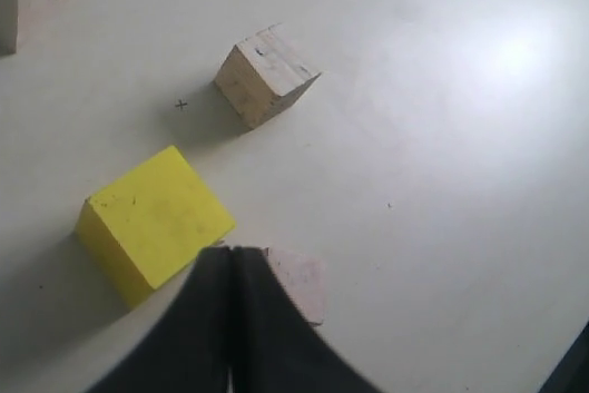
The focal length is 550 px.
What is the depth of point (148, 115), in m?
0.391
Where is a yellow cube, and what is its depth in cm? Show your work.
Location: (145, 225)
Edges: (99, 262), (201, 180)
Apparent size = sqrt((201 - 99)^2 + (262 - 180)^2) = 131 px
Real size ≈ 7.6 cm
Depth = focal length * real size / apparent size = 550 * 7.6 / 131 = 31.9 cm
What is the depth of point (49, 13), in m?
0.389
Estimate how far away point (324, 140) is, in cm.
43.7
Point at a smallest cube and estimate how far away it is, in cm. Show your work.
Location: (263, 77)
Edges: (233, 106), (291, 47)
Apparent size = sqrt((291 - 233)^2 + (106 - 47)^2) = 83 px
Real size ≈ 6.1 cm
Depth = focal length * real size / apparent size = 550 * 6.1 / 83 = 40.4 cm
